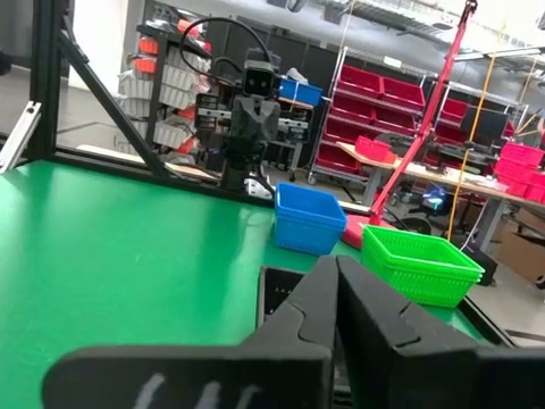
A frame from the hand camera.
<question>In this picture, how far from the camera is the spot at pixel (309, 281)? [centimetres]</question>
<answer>9</answer>
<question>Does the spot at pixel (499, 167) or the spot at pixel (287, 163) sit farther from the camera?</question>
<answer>spot at pixel (287, 163)</answer>
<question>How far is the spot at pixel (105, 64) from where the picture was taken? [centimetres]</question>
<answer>498</answer>
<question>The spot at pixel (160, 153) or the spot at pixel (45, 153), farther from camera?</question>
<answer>spot at pixel (160, 153)</answer>
